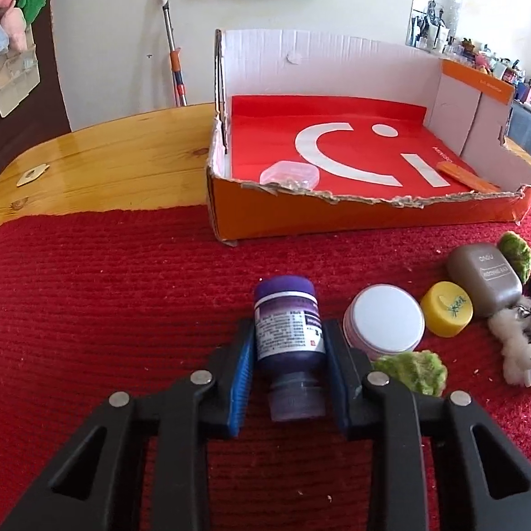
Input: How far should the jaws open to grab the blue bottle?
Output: Around 25 millimeters.
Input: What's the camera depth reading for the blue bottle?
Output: Around 98 millimeters.
